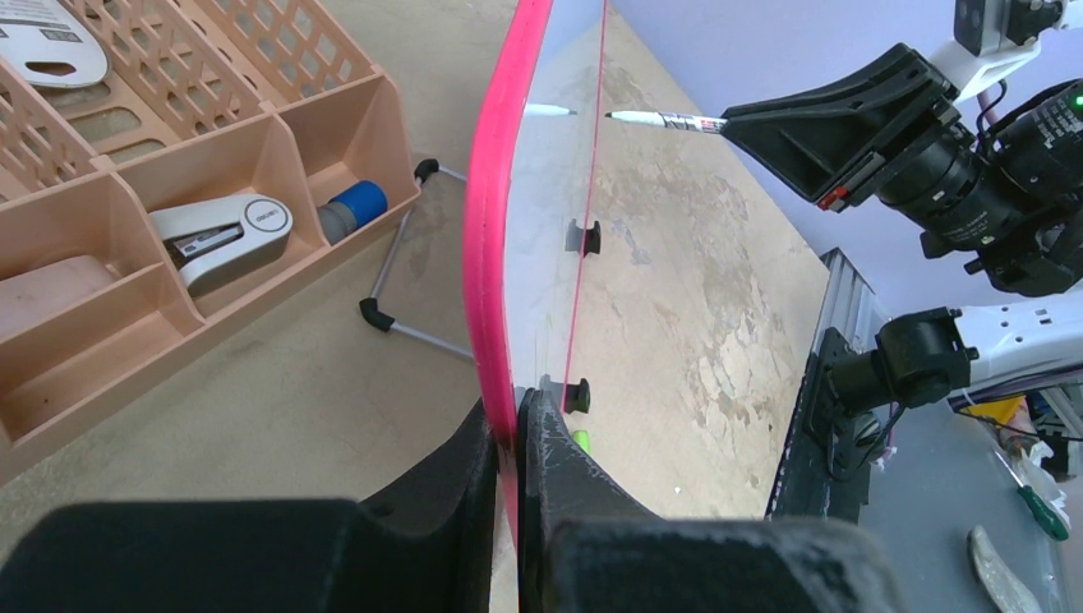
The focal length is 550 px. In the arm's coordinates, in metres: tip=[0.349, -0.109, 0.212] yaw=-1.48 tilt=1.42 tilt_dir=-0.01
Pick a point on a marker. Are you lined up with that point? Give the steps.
Marker: pixel (697, 124)
Going straight down, the gripper lands at: (331, 527)
Error right in the image: about 0.151 m
Error up in the image: about 0.249 m
Image right, in the arm's axes = (cos(yaw), sin(yaw)) = (cos(-1.48), sin(-1.48)) = (0.091, -0.996)
Image up, in the arm's axes = (-sin(yaw), cos(yaw)) = (0.996, 0.091)
Move = error right * image right + error up * image up = 0.151 * (0.091, -0.996) + 0.249 * (0.996, 0.091) = (0.262, -0.128) m
Target = tip + move = (0.349, -0.109) + (0.262, -0.128) = (0.611, -0.237) m
Distance to move = sqrt(0.262^2 + (-0.128)^2) = 0.292 m
Lined up (within 0.02 m)? 0.292 >= 0.02, so no
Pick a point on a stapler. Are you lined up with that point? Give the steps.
Stapler: pixel (224, 235)
Going straight down, the gripper lands at: (331, 527)
Error right in the image: about -0.092 m
Error up in the image: about 0.119 m
Image right, in the arm's axes = (cos(yaw), sin(yaw)) = (cos(-1.48), sin(-1.48)) = (0.091, -0.996)
Image up, in the arm's axes = (-sin(yaw), cos(yaw)) = (0.996, 0.091)
Move = error right * image right + error up * image up = -0.092 * (0.091, -0.996) + 0.119 * (0.996, 0.091) = (0.110, 0.102) m
Target = tip + move = (0.349, -0.109) + (0.110, 0.102) = (0.459, -0.007) m
Distance to move = sqrt(0.110^2 + 0.102^2) = 0.150 m
Lined up (within 0.02 m)? 0.150 >= 0.02, so no
